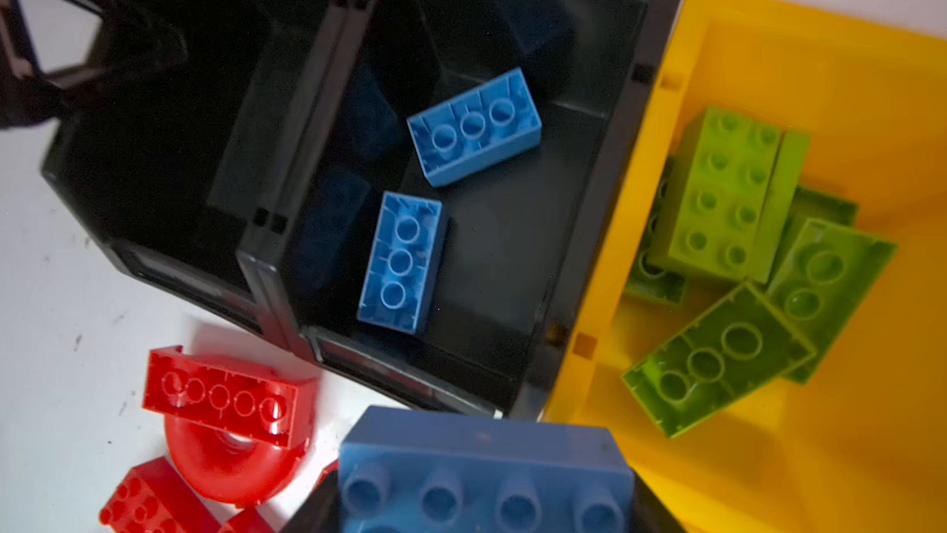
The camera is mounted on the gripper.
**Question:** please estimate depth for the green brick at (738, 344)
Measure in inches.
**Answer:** Somewhere near 6 inches.

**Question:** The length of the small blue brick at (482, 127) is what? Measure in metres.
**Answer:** 0.06 metres end to end.

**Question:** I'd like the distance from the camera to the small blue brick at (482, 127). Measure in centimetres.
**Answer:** It's 19 centimetres away.

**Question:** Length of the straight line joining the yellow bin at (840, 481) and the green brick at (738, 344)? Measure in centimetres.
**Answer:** About 6 centimetres, straight-line.

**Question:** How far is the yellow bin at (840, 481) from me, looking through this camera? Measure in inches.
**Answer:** It's 6 inches away.

